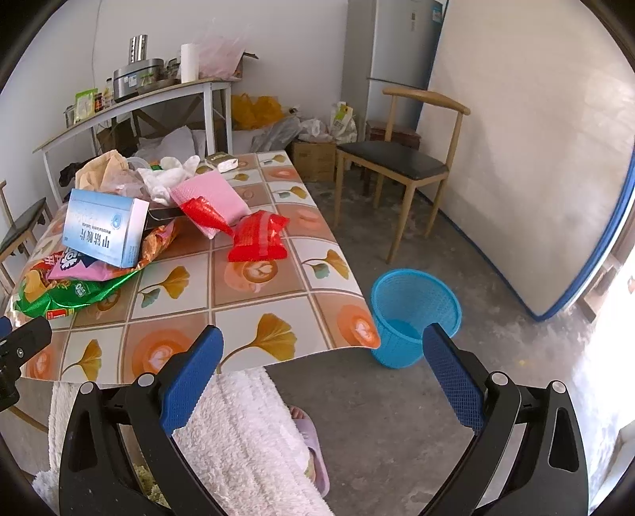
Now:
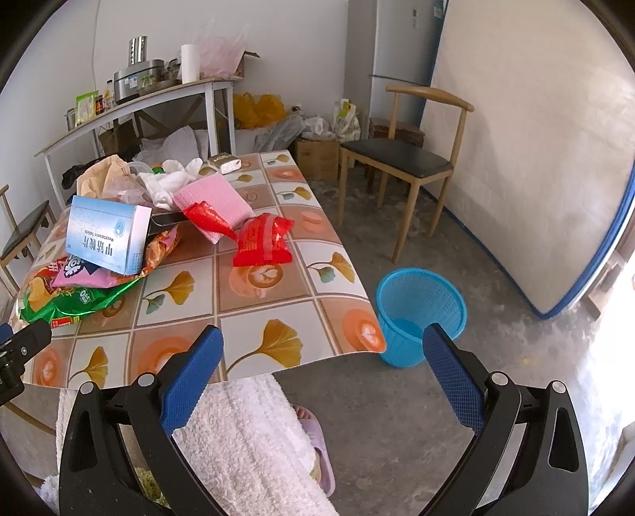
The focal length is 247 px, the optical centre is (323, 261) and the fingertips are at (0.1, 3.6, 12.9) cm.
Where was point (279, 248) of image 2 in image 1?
[274, 244]
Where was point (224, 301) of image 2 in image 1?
[219, 295]
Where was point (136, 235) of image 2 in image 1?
[133, 229]
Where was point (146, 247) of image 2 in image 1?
[143, 240]
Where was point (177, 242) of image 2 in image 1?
[174, 238]
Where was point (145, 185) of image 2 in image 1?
[143, 179]
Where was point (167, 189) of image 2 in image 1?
[165, 184]
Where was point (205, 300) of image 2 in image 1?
[200, 294]
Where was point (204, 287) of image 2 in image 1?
[200, 282]
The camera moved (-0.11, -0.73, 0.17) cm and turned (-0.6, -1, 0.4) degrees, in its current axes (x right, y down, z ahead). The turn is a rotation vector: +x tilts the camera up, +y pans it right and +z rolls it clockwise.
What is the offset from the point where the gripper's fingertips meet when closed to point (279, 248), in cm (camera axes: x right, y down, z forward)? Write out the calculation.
Same point in image 1: (274, 244)
Lens distortion: small
With the camera's turn undone = (274, 244) rotated by (0.6, 1, -0.4) degrees = (278, 242)
Disparity in y = 242 - 248 = -6 px, too small to triangulate
Depth ~ 26.5 cm
Right of the camera = (x - centre x) * depth / focal length = (279 - 323) * 26.5 / 247 = -4.7 cm
Down from the camera = (y - centre y) * depth / focal length = (248 - 261) * 26.5 / 247 = -1.4 cm
Offset = (right, down, depth) - fingertips = (-4.7, -1.4, 26.5) - (0.1, 3.6, 12.9) = (-4.8, -5.0, 13.6) cm
Between the fingers? no
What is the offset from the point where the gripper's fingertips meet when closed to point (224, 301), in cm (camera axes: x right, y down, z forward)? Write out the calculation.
Same point in image 1: (219, 295)
Lens distortion: small
With the camera's turn undone = (219, 295) rotated by (0.6, 1, -0.4) degrees = (224, 293)
Disparity in y = 293 - 301 = -8 px, too small to triangulate
Depth ~ 22.2 cm
Right of the camera ~ -9.6 cm
Down from the camera ~ 3.8 cm
Offset = (right, down, depth) - fingertips = (-9.6, 3.8, 22.2) - (0.1, 3.6, 12.9) = (-9.7, 0.2, 9.3) cm
Between the fingers? no
